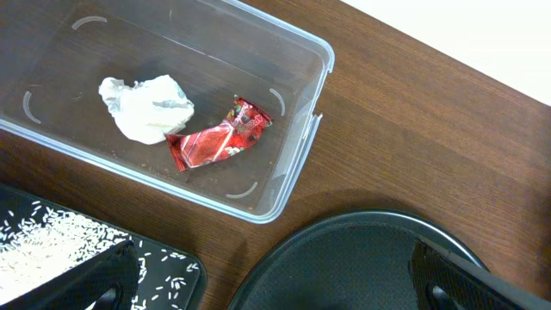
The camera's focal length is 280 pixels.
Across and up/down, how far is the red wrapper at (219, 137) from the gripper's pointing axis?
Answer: 6.0cm to the left, then 3.8cm down.
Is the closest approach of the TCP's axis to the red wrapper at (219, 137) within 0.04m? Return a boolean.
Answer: False
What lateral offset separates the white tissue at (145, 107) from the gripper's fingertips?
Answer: 13.7cm to the left.
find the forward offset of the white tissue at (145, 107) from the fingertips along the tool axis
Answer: Approx. 21.1cm.
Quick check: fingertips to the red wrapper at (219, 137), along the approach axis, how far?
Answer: Approx. 19.8cm.
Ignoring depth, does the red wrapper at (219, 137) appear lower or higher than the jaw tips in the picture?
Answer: Higher.
